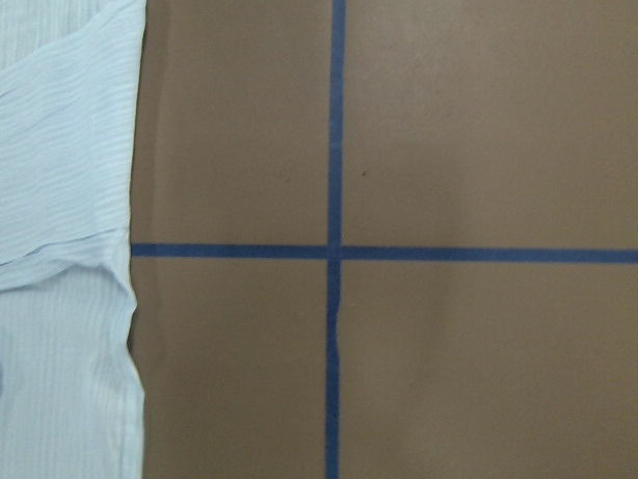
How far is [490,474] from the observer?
325mm

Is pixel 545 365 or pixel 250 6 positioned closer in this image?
pixel 545 365

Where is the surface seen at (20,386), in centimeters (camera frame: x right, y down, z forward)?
(-21.1, 10.4, 34.2)

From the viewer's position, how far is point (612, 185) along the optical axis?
0.335 metres

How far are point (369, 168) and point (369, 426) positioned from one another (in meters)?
0.182

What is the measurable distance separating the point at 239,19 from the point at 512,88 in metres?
0.209

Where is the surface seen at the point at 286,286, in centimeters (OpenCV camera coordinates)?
(-2.3, 3.3, 34.3)

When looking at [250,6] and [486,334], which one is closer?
[486,334]

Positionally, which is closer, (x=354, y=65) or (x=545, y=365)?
(x=545, y=365)

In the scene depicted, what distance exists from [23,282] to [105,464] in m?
0.141

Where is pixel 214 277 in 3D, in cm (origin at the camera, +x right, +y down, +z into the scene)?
(-7.5, 2.8, 34.6)

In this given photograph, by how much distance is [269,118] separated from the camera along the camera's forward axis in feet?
1.165

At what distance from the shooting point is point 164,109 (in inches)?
14.20

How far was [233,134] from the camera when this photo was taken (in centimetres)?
35.6

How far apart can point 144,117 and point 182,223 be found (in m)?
0.085

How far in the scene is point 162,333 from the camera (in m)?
0.347

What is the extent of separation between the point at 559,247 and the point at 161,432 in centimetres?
30.9

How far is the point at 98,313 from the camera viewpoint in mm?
346

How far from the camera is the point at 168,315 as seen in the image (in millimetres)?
347

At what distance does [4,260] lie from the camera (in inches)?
13.64

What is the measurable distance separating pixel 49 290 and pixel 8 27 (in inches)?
7.82
